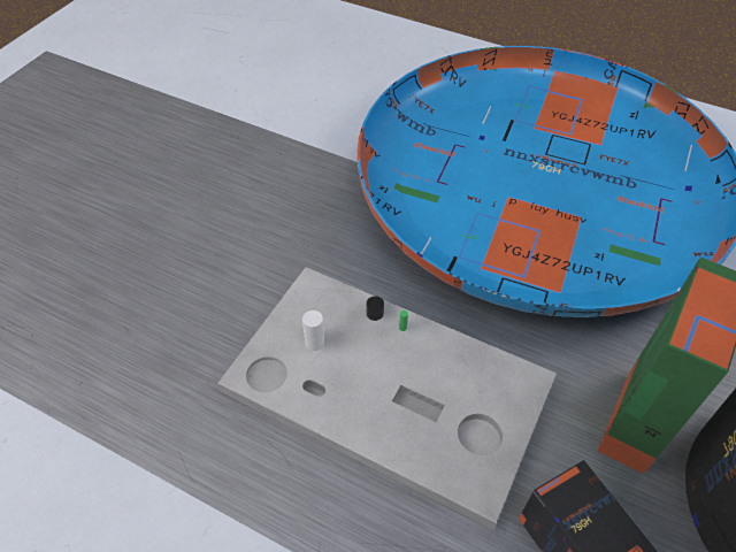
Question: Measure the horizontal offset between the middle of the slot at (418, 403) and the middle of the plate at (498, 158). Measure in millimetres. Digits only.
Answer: 203

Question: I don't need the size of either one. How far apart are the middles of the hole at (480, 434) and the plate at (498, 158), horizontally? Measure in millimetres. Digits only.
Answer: 207

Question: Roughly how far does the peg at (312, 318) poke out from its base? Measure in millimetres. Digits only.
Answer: 24

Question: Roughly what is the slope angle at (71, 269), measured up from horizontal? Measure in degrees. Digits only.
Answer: 0

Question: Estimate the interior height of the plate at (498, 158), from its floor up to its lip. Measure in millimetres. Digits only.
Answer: 27

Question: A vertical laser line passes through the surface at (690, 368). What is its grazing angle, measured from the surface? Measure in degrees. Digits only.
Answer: 0

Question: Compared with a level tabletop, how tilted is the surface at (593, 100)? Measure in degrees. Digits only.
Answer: 22

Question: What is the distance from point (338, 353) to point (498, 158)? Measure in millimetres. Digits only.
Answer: 208

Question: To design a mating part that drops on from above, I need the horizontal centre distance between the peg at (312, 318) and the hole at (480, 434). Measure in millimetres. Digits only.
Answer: 105

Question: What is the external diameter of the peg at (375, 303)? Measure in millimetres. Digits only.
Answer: 11

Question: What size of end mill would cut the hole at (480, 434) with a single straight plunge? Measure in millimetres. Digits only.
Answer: 24

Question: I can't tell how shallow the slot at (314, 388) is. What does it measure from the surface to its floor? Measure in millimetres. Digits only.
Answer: 8

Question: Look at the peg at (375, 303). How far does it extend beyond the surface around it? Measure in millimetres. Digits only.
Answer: 10

